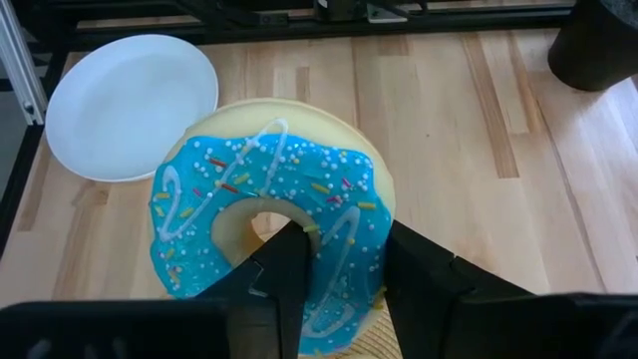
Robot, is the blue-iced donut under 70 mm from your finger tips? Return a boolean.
True
